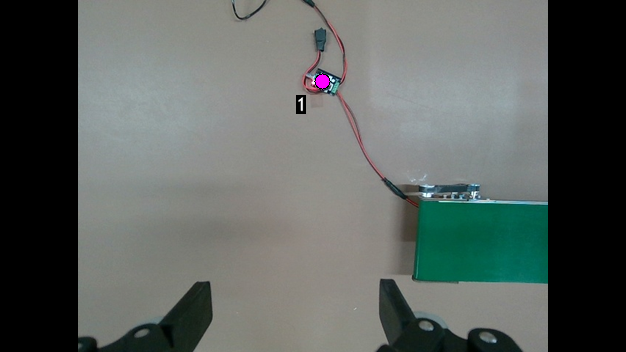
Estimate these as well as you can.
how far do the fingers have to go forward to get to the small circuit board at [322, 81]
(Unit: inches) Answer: Approx. 15.1 in.
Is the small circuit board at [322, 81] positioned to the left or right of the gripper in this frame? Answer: My answer: right.
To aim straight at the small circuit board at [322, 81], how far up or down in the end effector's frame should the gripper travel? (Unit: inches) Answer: Target offset 8.3 in up.
